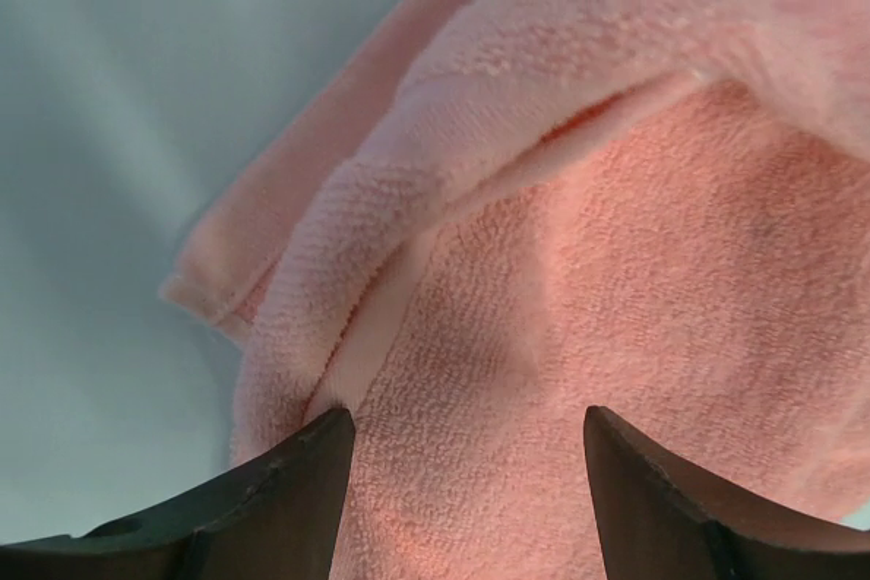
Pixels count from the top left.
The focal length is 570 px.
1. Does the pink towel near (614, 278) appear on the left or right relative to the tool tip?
right
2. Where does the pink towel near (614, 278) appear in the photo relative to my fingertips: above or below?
above
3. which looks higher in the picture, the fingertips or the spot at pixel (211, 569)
the fingertips
